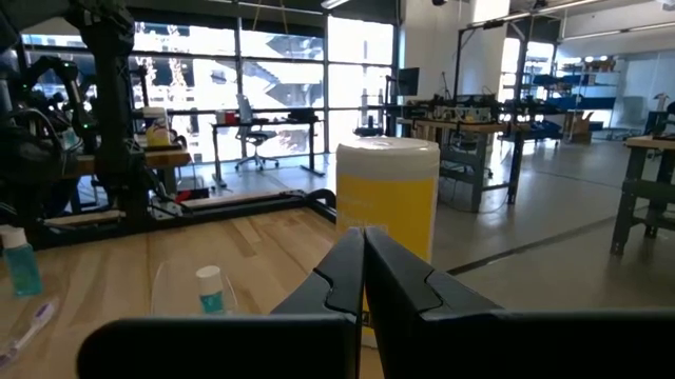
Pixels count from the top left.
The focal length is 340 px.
<question>Is the spot at column 119, row 31 nearer to the camera than the spot at column 218, row 107, or the other way round?</question>
<answer>the spot at column 119, row 31</answer>
<question>Estimate depth: the spot at column 210, row 273.</question>
<answer>approximately 0.333 m</answer>
<question>When you look at this photo, can you tell me which of the two, the spot at column 388, row 245 or the spot at column 510, row 68, is positioned farther away from the camera that took it?</question>
<answer>the spot at column 510, row 68</answer>
<question>Work out how far the spot at column 358, row 159 is from the camera's viewpoint.</question>
<answer>approximately 0.318 m</answer>
<question>How far is the spot at column 194, row 27 from where the picture was taken?</question>
<answer>approximately 4.303 m</answer>
<question>How far off is the spot at column 210, row 273 from the spot at column 358, row 159?</question>
<answer>approximately 0.179 m</answer>
